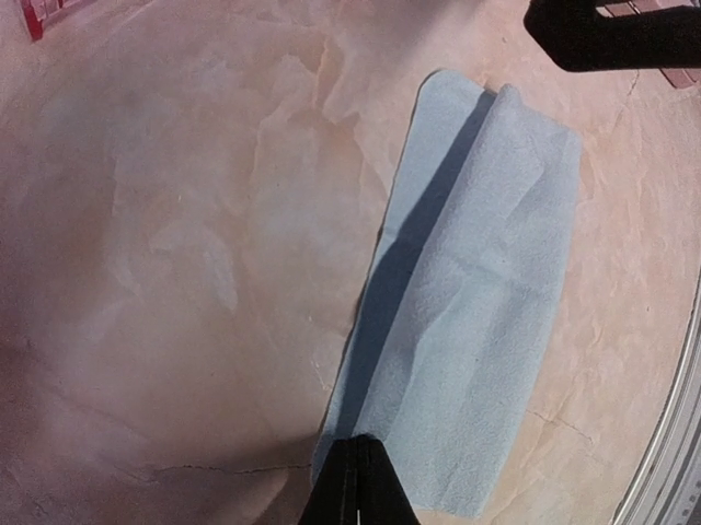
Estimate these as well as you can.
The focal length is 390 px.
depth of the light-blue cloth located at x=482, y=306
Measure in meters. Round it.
Approx. 0.11 meters.

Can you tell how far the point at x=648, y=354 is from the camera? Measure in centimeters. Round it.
Approx. 14 centimeters.

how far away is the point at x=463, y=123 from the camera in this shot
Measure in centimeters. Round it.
Approx. 11 centimeters.

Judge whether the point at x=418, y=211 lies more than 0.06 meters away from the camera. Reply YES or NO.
YES.

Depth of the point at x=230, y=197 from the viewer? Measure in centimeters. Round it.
Approx. 9 centimeters.

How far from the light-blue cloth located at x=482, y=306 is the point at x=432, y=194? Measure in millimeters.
Approx. 36 millimeters.

